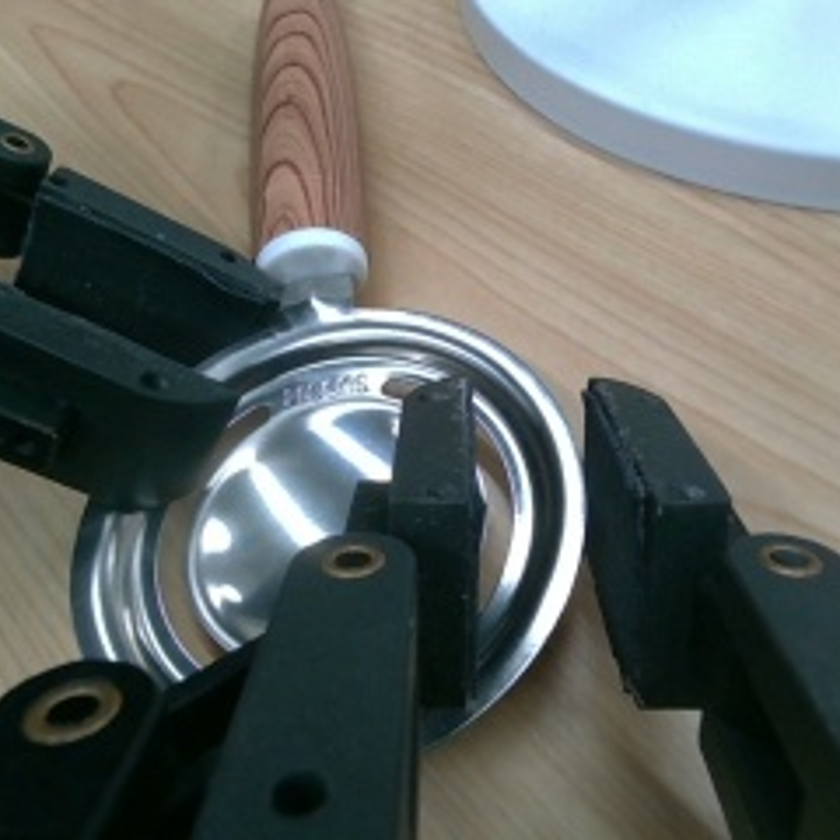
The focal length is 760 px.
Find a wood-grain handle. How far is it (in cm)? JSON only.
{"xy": [309, 173], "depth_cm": 13.9}
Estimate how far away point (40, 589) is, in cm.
12.1
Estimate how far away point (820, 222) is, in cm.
14.4
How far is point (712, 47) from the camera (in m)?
0.160
